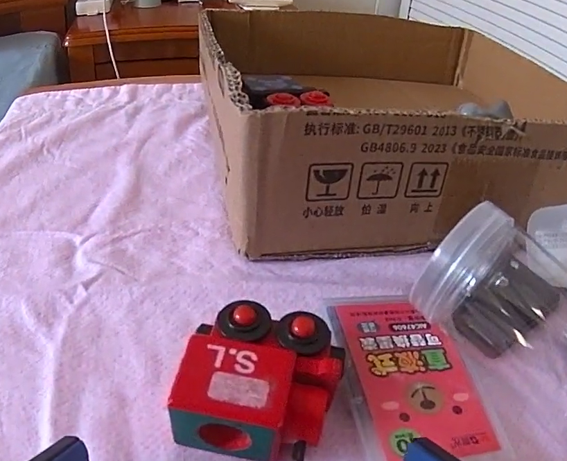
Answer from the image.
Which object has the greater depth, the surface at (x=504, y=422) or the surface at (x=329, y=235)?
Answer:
The surface at (x=329, y=235), it's more distant.
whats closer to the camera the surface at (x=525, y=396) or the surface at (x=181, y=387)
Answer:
The closer one is the surface at (x=181, y=387).
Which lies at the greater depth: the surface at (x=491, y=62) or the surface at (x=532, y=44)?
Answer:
It's the surface at (x=532, y=44).
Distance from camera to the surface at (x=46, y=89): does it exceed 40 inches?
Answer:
No
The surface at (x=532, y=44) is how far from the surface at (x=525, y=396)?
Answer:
Roughly 33.5 inches.
